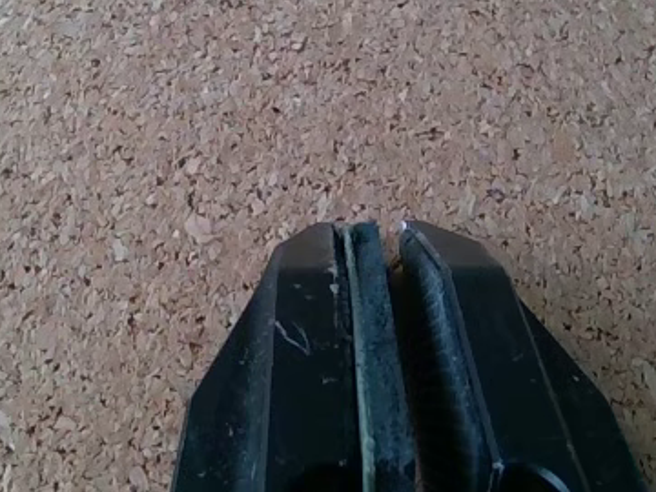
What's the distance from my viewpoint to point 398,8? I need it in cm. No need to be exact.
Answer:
12cm
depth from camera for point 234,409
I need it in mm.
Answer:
68mm
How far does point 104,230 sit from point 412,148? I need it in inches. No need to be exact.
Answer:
2in
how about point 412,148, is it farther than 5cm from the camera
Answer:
yep
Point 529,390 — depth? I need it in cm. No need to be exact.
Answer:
7cm
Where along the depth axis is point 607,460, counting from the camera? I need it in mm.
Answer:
63mm
